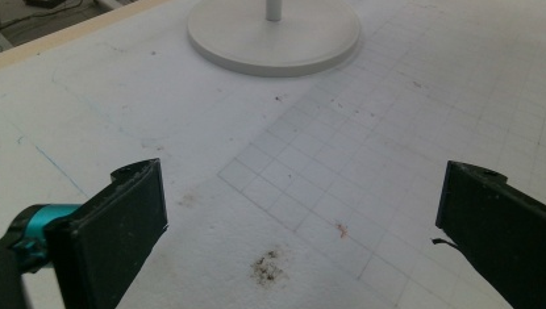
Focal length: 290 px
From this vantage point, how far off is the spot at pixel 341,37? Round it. 0.33m
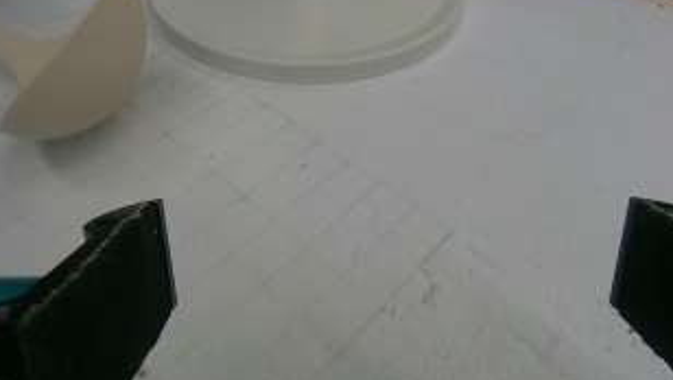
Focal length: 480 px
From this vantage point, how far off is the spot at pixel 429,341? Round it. 0.17m
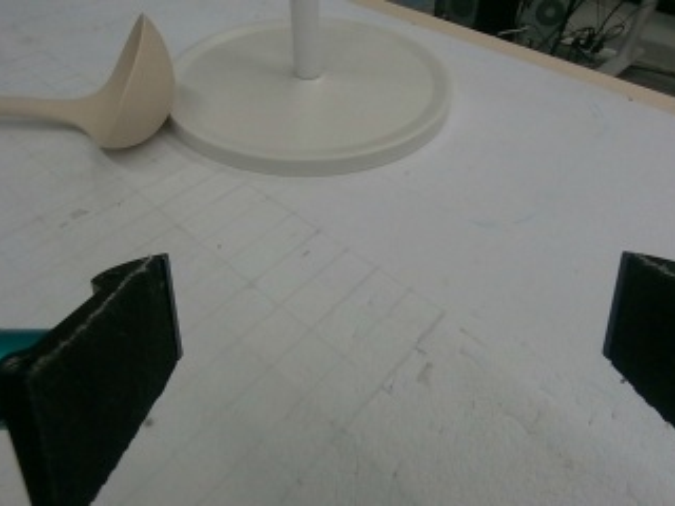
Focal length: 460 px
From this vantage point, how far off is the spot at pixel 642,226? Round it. 0.25m
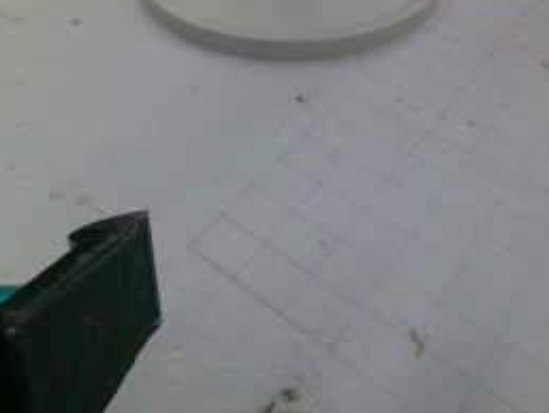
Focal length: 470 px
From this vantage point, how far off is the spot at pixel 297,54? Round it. 0.26m
